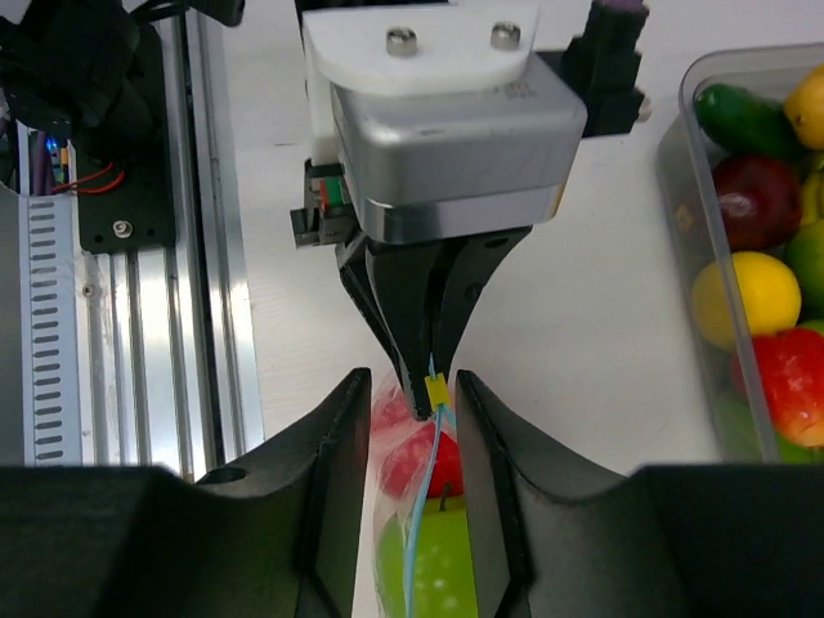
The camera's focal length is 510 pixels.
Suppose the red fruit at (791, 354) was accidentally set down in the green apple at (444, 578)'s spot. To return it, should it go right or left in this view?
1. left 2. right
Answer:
2
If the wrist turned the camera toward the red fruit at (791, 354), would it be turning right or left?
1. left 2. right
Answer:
2
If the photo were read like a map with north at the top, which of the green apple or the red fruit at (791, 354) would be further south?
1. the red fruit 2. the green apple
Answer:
2
